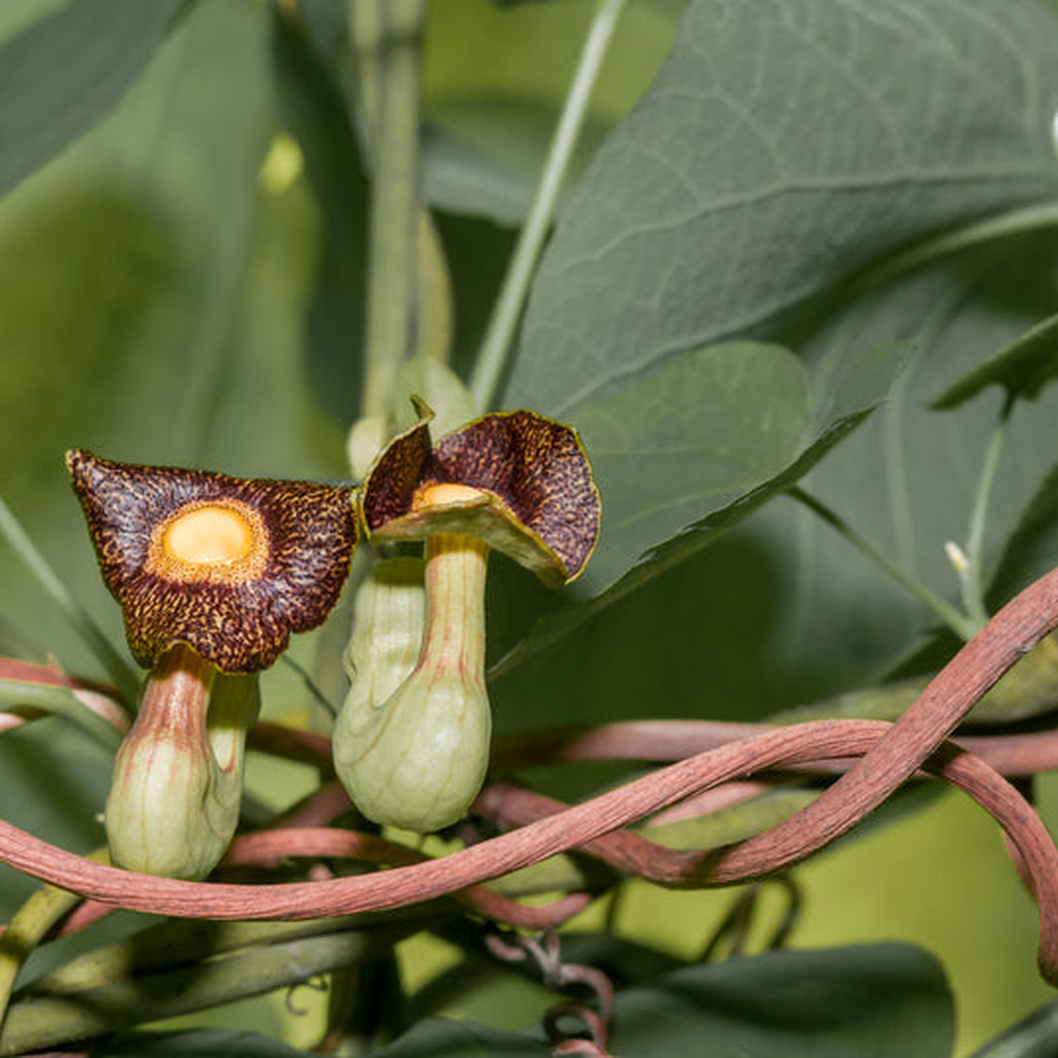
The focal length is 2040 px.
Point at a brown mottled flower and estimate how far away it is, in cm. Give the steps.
Pixel: (458, 529)
Endpoints: (379, 822), (514, 415)
Apparent size = sqrt((514 - 379)^2 + (822 - 415)^2) = 429 px
Actual size: about 3.4 cm
Depth = focal length * actual size / apparent size = 2040 * 3.4 / 429 = 16.2 cm
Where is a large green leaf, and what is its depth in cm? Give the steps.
Pixel: (689, 468)
Endpoints: (496, 630), (899, 346)
Apparent size = sqrt((899 - 496)^2 + (630 - 346)^2) = 493 px
Actual size: about 4.7 cm
Depth = focal length * actual size / apparent size = 2040 * 4.7 / 493 = 19.4 cm
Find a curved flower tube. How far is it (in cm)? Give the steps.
Pixel: (202, 636)
Endpoints: (166, 873), (226, 478)
Apparent size = sqrt((226 - 166)^2 + (873 - 478)^2) = 400 px
Actual size: about 3.2 cm
Depth = focal length * actual size / apparent size = 2040 * 3.2 / 400 = 16.3 cm
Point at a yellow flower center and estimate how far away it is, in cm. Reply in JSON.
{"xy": [210, 543], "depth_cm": 16.3}
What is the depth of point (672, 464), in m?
0.20
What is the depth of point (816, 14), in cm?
22.9
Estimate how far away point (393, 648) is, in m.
0.17
